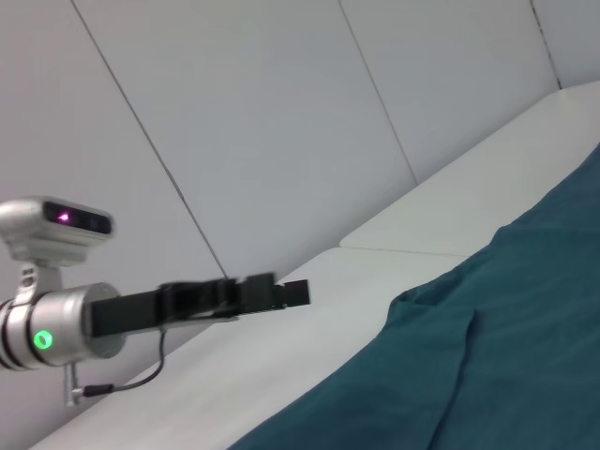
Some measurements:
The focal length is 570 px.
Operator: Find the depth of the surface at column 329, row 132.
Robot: 95.8 cm
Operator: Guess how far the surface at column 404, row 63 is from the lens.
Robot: 100.2 cm
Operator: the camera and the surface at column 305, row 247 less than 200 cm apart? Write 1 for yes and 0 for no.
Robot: 1
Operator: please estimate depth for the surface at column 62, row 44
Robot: 78.5 cm
